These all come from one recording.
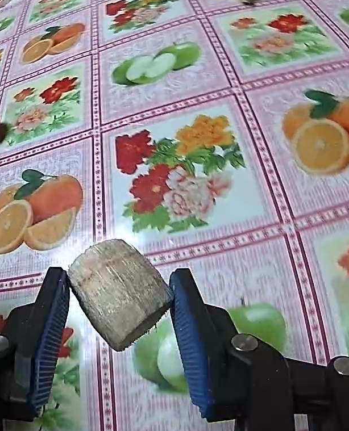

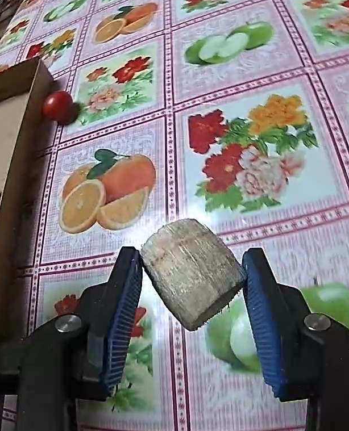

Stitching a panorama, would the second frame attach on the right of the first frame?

No.

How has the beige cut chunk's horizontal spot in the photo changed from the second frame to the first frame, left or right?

Left.

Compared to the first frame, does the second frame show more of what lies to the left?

Yes.

